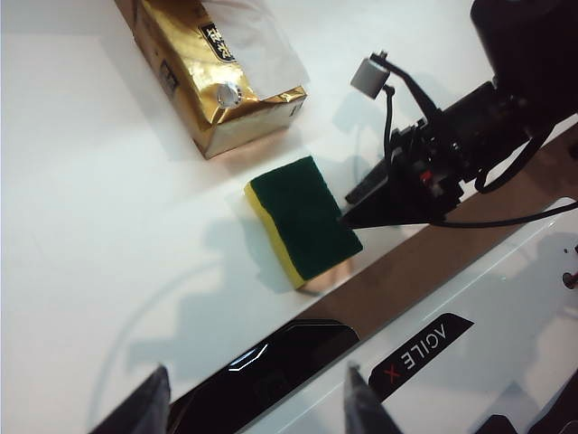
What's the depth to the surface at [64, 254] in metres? Around 0.320 meters.
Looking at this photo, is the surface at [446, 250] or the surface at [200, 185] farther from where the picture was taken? The surface at [446, 250].
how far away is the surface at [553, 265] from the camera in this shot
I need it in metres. Around 0.491 meters.
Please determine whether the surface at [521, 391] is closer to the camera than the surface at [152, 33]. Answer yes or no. No.
